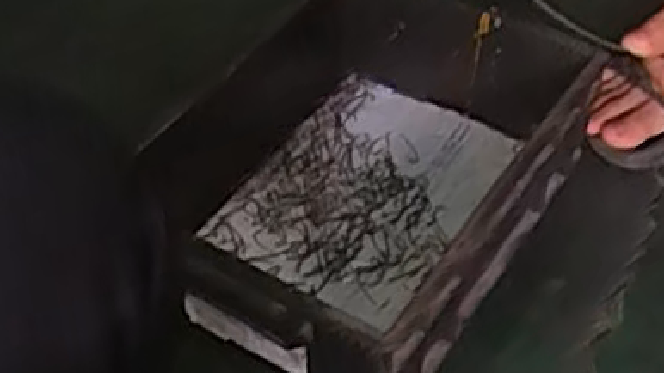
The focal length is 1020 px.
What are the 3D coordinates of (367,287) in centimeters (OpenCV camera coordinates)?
(2.7, 7.7, 77.4)

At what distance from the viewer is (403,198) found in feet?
2.741

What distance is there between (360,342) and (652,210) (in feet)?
1.123

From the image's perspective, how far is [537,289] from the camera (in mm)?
773

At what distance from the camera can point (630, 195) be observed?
84.1 centimetres

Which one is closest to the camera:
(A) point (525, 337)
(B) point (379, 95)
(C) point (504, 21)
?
(A) point (525, 337)

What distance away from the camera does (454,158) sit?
86.0 centimetres

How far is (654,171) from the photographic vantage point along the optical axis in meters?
0.860

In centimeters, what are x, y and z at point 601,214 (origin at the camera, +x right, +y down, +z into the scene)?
(21.9, 2.2, 81.8)

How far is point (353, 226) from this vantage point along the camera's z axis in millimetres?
813

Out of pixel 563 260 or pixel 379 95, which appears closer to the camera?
pixel 563 260

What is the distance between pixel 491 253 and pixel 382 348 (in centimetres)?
19.5

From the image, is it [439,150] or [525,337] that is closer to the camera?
[525,337]

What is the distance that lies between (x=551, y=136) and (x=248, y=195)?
0.248 meters

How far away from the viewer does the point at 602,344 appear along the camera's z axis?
0.749 metres

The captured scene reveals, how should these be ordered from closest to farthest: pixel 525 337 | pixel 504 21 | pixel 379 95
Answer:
pixel 525 337 < pixel 504 21 < pixel 379 95

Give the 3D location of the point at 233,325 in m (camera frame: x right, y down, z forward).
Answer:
(-0.068, 0.096, 0.701)

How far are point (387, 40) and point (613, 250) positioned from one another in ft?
0.877

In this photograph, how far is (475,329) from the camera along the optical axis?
2.429ft

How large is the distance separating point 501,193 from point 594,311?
154 mm

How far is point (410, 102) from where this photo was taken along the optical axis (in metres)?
0.913

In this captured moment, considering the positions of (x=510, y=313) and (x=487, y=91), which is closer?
(x=510, y=313)

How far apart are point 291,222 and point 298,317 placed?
19.6 cm
